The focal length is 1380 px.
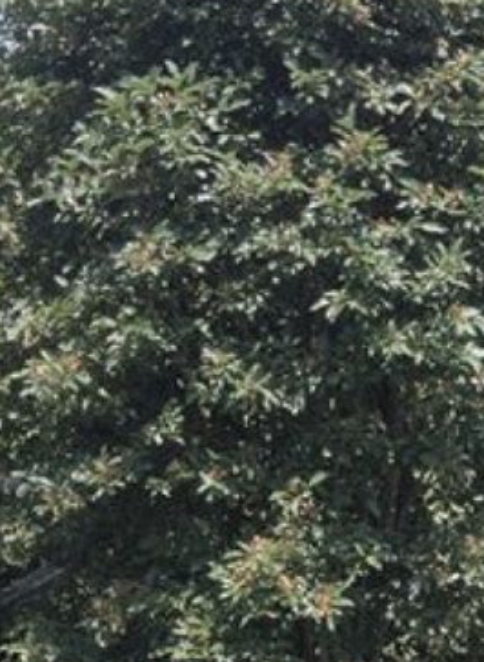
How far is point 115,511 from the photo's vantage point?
15.3 feet

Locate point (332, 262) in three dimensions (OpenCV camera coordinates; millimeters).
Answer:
(280, -212, 4284)

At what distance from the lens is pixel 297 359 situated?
4.34 m

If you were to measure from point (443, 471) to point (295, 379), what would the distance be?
22.6 inches

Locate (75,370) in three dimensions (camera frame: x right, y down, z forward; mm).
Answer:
(-514, 120, 4318)

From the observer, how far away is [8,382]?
4.54 meters

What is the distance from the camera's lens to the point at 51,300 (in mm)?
4554

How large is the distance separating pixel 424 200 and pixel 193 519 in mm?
1263

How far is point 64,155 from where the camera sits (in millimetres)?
4556

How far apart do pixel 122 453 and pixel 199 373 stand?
37 cm

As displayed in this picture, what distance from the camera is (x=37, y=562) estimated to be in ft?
19.2

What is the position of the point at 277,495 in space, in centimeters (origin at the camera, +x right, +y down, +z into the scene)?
(11, 51, 430)

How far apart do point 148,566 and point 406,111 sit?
173 cm

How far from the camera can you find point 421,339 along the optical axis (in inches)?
166

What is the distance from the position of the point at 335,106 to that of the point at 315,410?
983 mm

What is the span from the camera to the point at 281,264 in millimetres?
4256

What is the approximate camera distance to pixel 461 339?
4.27 metres

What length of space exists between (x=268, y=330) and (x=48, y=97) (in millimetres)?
1110
